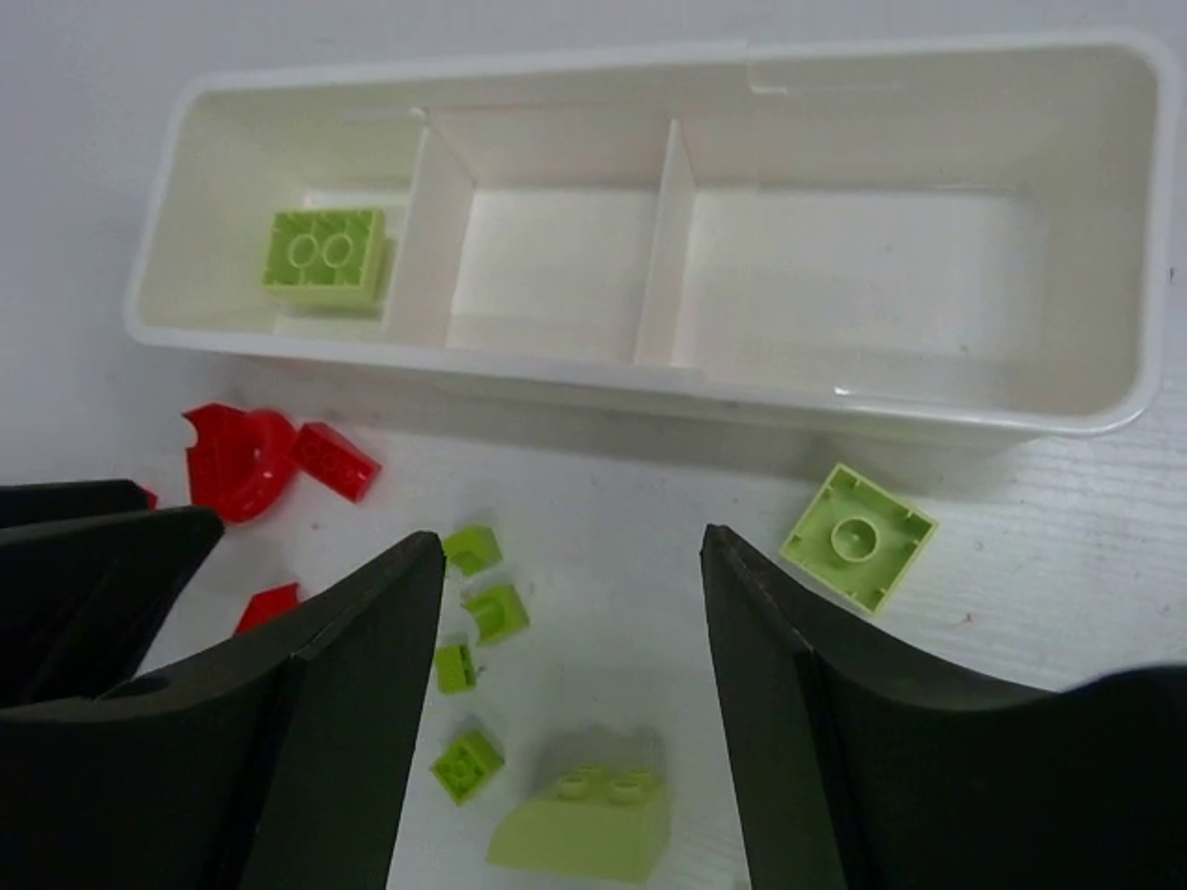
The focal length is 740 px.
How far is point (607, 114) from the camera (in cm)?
22.6
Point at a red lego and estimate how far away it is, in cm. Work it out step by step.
Pixel: (323, 453)
Edges: (297, 436), (370, 484)
Apparent size = √((370 - 297)² + (484 - 436)²) = 87 px
True size ≈ 3.2 cm
Distance = focal length · true size / apparent size = 740 · 3.2 / 87 = 27.2 cm
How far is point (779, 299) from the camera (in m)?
0.242
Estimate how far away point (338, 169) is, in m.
0.286
